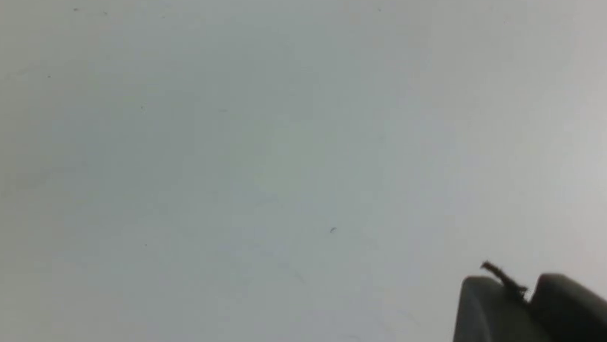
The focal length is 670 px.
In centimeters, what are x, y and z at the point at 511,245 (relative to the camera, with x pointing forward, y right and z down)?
(35.4, 10.6, 3.8)

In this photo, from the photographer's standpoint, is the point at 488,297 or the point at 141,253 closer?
the point at 488,297

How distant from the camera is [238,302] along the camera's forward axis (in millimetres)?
316

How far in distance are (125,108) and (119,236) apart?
0.212ft

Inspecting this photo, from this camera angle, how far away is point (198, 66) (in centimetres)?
34.6

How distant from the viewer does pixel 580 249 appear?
362 millimetres

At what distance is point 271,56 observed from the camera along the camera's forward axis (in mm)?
357

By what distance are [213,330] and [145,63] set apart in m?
0.139

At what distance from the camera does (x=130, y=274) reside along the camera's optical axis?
1.015 feet

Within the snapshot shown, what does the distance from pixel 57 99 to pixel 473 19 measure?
23.3 cm

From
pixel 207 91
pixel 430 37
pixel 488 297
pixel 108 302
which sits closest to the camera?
pixel 488 297

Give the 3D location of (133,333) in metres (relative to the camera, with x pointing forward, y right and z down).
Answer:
(0.302, -0.077, 0.074)

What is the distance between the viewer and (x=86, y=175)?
0.318 m

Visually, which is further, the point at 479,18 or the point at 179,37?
the point at 479,18

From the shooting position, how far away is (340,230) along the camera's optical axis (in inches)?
13.27

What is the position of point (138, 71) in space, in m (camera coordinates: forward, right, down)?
(0.339, -0.085, -0.051)

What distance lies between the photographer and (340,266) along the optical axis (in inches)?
13.07

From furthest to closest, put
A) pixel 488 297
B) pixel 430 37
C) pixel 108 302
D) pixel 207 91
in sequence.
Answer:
pixel 430 37 > pixel 207 91 > pixel 108 302 > pixel 488 297

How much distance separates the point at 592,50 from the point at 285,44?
0.181 m

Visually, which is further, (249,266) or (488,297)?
(249,266)

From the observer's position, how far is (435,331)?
333mm

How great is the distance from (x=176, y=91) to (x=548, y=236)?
207mm

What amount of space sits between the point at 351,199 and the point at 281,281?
55mm
